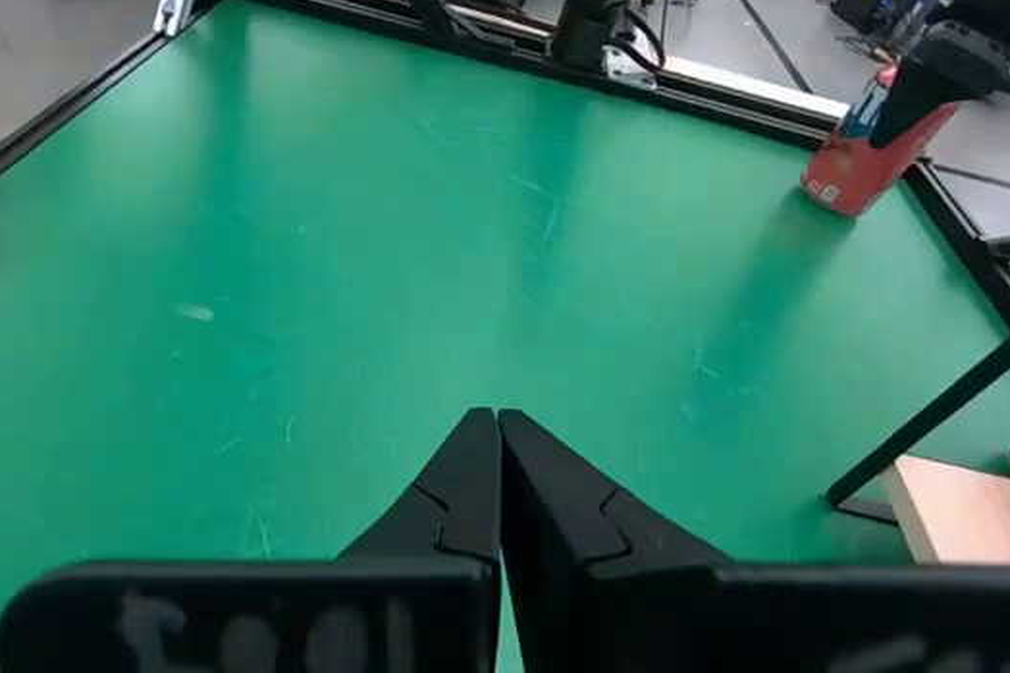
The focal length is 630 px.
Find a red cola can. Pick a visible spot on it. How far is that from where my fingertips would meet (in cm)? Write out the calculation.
Where the fingertips would meet: pixel (498, 435), depth: about 10.9 cm
Red cola can: pixel (850, 172), depth: about 53.9 cm
Forward = object depth - fingertip depth = 53.9 - 10.9 = 43.0 cm
Right of the fingertips: about 34.7 cm
Down from the fingertips: about -15.3 cm
Straight-line distance = sqrt(forward^2 + right^2 + down^2) = sqrt(43.0^2 + 34.7^2 + (-15.3)^2) = 57.3 cm
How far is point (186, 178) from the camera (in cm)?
41.8
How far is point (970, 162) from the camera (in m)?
2.77
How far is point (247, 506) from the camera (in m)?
0.27
